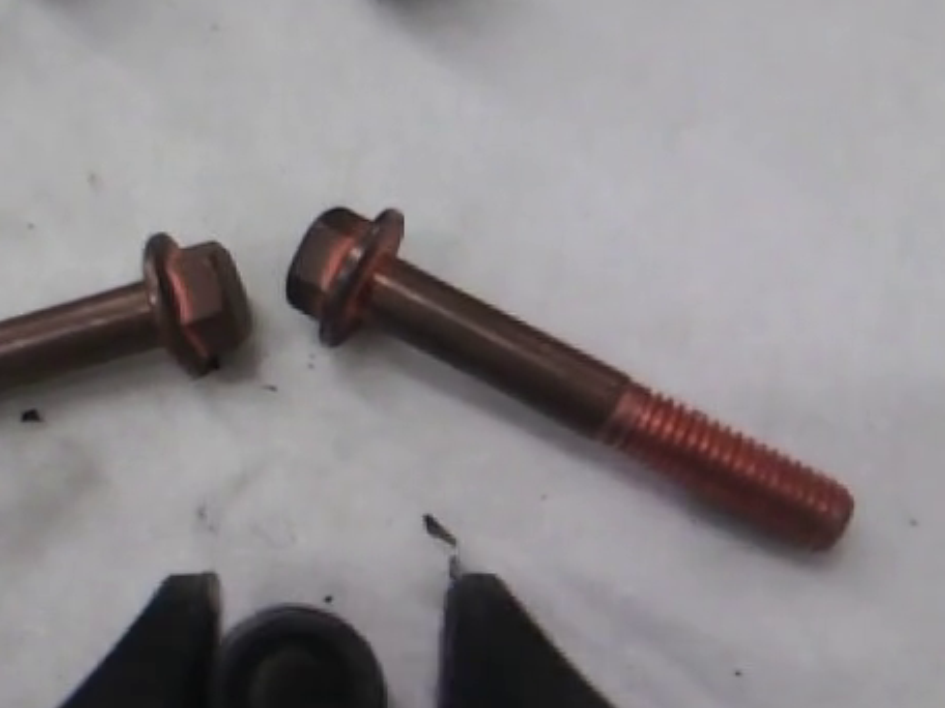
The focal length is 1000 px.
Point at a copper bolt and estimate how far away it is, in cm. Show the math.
Pixel: (351, 280)
Endpoints: (300, 251), (838, 482)
Apparent span = √((838 - 300)² + (482 - 251)²) = 585 px
True span ≈ 6.9 cm
Distance = focal length × true span / apparent span = 1000 × 6.9 / 585 = 11.8 cm
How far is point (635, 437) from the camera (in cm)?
11.9
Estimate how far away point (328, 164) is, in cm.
13.9
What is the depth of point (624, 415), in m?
0.119
